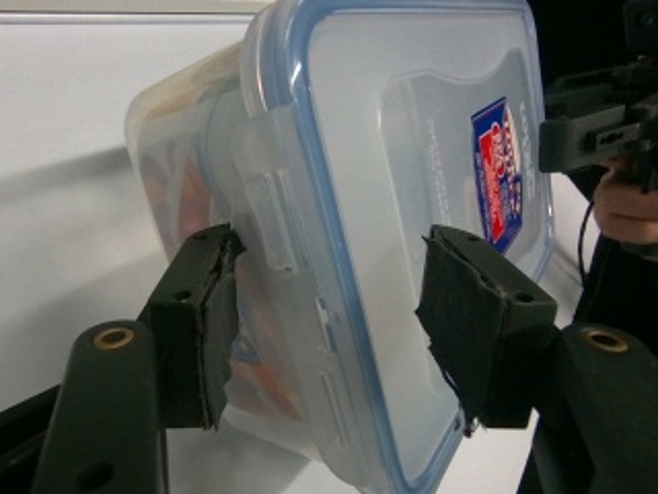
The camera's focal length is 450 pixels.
The estimated depth of point (x=97, y=124) from the camera is 0.18 m.
The estimated depth of point (x=613, y=97) from the camera is 0.26 m.
The estimated depth of point (x=206, y=470) from the camera is 0.14 m.
The estimated depth of point (x=504, y=213) from the camera is 0.20 m.
The estimated depth of point (x=445, y=149) from the camera is 0.16 m.
